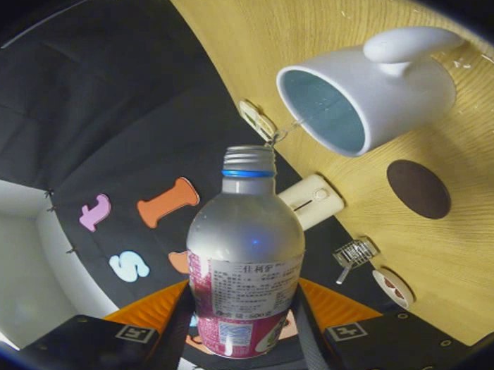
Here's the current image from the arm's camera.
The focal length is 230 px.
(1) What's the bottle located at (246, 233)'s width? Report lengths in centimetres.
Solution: 5.9
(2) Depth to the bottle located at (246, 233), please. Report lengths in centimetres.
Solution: 10.3
